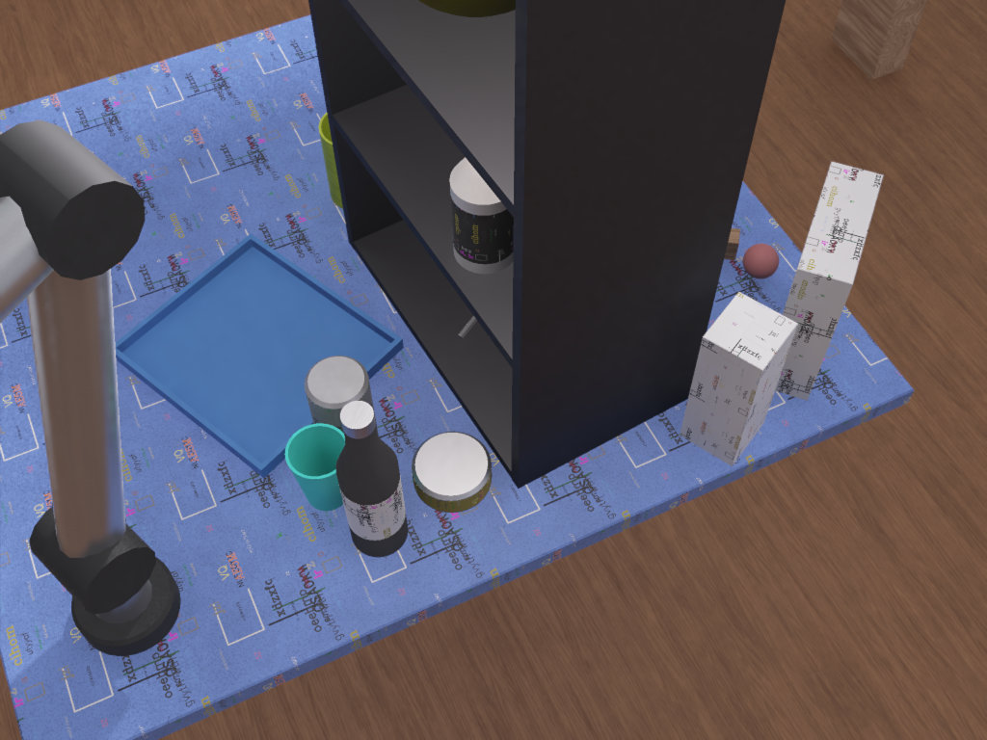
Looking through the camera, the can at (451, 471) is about 1.24 m away.
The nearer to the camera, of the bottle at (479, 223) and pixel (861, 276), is the bottle at (479, 223).
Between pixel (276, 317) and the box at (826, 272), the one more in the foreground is the box at (826, 272).
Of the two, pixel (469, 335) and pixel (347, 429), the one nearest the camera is pixel (347, 429).
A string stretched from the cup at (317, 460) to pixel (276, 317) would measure 0.23 m.
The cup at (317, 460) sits 1.26 m from the camera.
